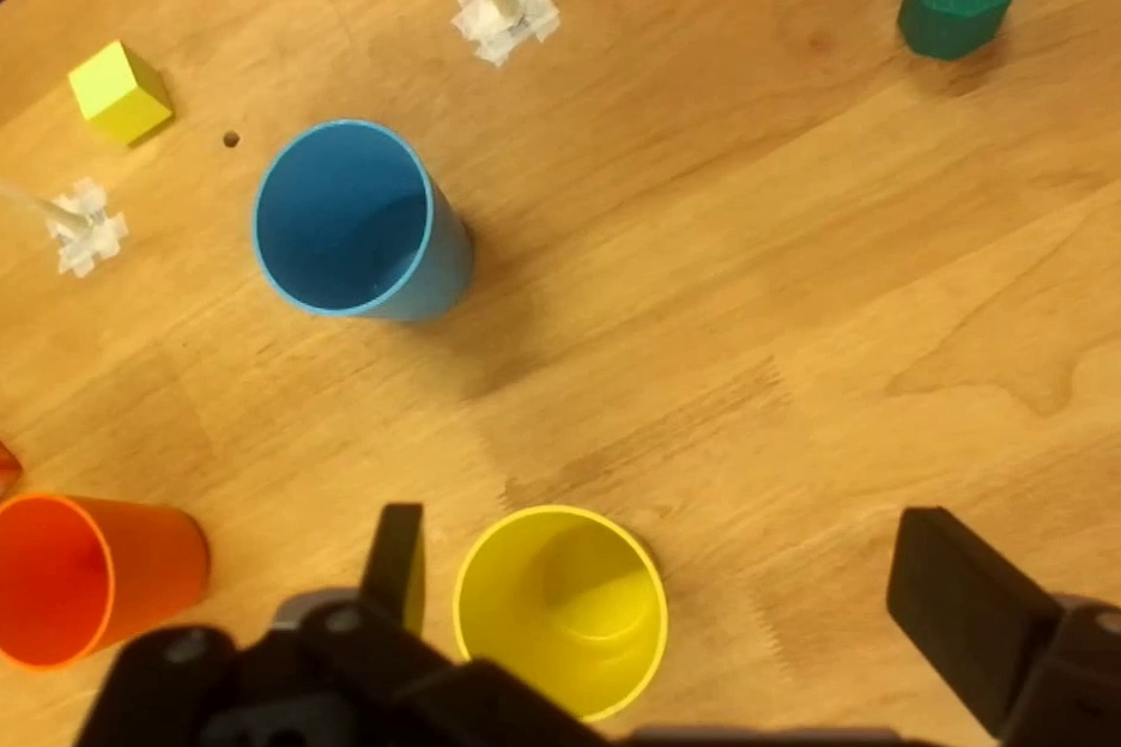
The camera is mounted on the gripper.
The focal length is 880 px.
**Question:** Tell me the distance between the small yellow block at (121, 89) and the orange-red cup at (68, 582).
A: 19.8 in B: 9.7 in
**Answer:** B: 9.7 in

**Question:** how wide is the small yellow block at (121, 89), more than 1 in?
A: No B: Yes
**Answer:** B: Yes

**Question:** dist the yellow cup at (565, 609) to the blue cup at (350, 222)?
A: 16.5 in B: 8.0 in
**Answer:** B: 8.0 in

